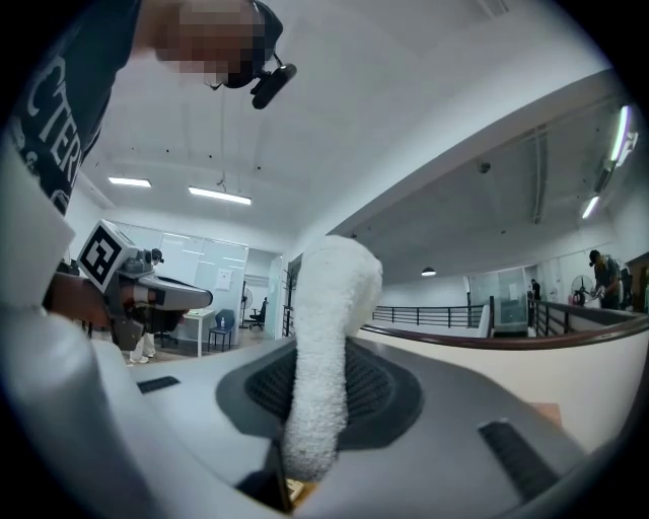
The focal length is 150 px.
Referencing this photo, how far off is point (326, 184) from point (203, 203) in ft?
10.131

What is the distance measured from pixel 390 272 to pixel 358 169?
5.238 meters

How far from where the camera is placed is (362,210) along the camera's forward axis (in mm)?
1509

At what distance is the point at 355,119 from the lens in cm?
184.6

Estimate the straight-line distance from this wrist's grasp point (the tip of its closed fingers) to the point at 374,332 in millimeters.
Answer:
1121

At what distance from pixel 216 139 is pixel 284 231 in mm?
2549

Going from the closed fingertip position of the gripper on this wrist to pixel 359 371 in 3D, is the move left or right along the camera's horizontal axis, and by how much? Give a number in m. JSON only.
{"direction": "right", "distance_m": 0.027}

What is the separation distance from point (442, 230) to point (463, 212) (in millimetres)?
885

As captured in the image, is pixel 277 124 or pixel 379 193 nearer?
pixel 379 193

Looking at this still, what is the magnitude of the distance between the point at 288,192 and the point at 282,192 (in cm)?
14.9

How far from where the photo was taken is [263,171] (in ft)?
9.262

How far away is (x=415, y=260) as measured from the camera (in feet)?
16.522

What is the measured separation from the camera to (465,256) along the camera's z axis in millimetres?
3577

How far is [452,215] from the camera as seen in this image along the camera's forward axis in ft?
9.462

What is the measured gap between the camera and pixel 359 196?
60.51 inches

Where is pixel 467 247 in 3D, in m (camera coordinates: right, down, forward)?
(4.184, -0.318, 3.528)

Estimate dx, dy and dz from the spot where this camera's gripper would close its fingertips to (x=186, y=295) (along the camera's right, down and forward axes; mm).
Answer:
(-179, -4, 53)

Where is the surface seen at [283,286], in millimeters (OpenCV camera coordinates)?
(-1011, 666, 3560)

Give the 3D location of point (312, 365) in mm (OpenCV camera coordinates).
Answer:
(-8, 66, 83)

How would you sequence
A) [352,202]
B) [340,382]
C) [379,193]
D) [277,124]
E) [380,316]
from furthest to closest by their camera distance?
[380,316]
[277,124]
[352,202]
[379,193]
[340,382]

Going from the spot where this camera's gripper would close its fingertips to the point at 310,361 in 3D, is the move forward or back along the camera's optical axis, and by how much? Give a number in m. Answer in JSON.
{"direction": "back", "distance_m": 0.023}

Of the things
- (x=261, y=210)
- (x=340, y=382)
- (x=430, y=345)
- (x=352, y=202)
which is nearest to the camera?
(x=340, y=382)

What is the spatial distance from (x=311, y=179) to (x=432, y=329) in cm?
606.7

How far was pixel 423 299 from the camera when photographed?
4971mm

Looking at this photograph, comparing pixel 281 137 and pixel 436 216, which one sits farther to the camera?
pixel 436 216

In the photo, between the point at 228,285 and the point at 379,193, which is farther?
the point at 228,285

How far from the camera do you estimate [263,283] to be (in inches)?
195.52
